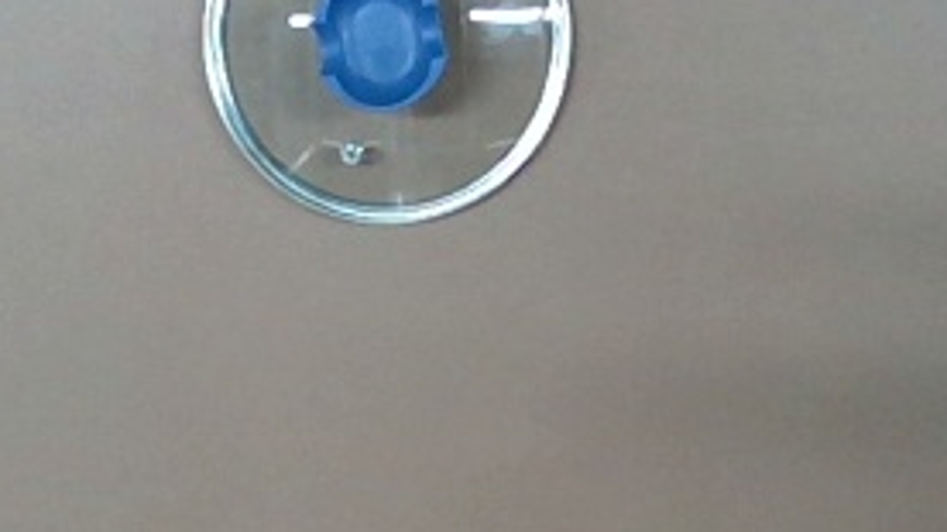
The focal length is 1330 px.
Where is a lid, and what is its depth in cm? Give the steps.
Location: (386, 42)
Edge pixels: (204, 39), (571, 39)
Size in the image = 571 − 204 = 367 px
Actual size ≈ 17.5 cm
Distance from the camera = focal length × actual size / size in the image = 1330 × 17.5 / 367 = 63.4 cm
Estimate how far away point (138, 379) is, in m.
0.67
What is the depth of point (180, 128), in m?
0.65
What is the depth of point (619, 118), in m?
0.63
